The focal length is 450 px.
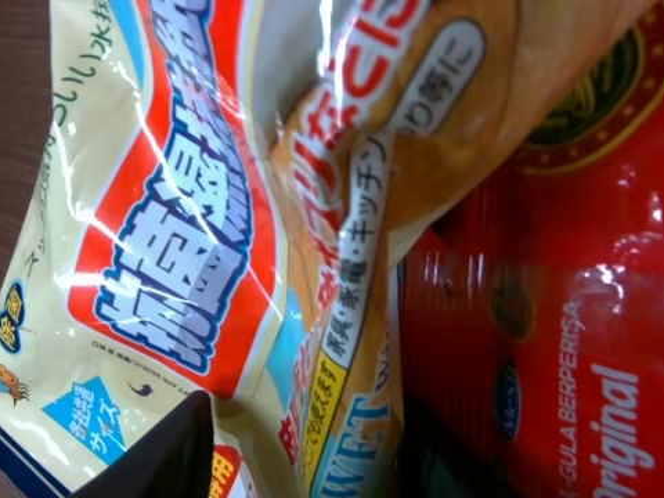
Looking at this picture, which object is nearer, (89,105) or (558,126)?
(558,126)

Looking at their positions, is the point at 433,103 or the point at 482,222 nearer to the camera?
the point at 433,103

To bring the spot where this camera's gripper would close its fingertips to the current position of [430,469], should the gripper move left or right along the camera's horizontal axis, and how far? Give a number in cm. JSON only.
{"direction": "right", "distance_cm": 2.2}

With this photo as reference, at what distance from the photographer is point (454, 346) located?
0.08m

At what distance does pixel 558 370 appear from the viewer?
0.229 feet

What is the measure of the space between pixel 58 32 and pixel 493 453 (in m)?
0.12

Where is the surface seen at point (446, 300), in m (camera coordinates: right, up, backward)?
(0.020, -0.009, -0.083)

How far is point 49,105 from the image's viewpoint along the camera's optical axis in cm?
15.6

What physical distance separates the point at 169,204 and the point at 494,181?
0.198ft

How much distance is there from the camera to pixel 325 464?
0.218ft

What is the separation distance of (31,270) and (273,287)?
0.217 feet

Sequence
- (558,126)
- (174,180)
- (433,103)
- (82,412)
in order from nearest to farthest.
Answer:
(433,103)
(558,126)
(174,180)
(82,412)

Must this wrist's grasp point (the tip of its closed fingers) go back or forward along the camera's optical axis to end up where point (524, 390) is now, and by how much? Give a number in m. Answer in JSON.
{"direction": "back", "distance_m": 0.021}

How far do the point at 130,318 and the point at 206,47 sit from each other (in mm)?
59

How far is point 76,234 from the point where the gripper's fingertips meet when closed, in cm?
6.3

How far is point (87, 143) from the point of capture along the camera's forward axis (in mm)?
93

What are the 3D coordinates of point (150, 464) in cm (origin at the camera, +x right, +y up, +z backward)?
(-2.6, -3.0, -6.2)

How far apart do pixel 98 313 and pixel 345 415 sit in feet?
0.21

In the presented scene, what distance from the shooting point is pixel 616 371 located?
6.6cm

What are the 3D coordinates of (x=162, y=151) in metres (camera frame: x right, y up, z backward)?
(-0.034, 0.019, -0.088)

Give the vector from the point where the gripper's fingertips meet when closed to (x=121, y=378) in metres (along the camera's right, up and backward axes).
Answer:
(-0.044, 0.004, -0.008)

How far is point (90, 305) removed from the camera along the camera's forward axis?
0.314 feet

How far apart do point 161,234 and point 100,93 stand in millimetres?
34

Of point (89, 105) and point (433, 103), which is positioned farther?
point (89, 105)

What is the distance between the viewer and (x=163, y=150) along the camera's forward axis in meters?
0.09

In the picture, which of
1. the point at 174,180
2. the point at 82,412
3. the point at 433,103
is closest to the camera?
the point at 433,103

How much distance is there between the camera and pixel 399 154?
0.05 metres
